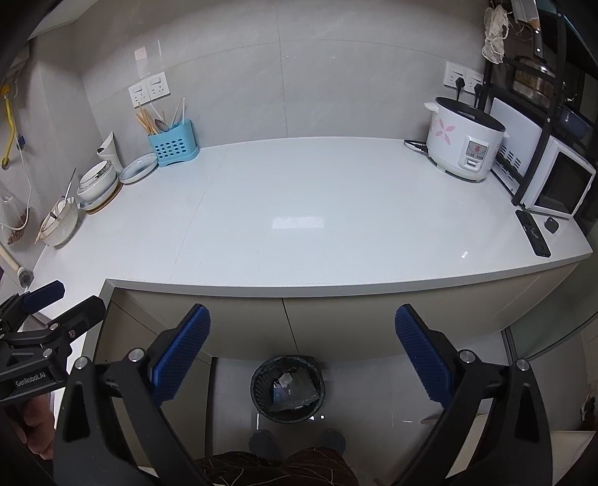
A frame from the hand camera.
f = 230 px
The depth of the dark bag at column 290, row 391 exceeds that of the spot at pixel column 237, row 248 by 466 mm.
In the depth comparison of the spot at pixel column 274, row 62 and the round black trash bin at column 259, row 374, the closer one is the spot at pixel column 274, row 62.
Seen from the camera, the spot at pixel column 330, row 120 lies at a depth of 666 mm.
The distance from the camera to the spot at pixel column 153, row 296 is 453 mm.
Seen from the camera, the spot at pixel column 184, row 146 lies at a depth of 644 mm.
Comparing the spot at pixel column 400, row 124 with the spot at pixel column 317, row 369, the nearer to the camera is the spot at pixel column 400, row 124.
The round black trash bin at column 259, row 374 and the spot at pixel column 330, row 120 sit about 952 mm from each other.
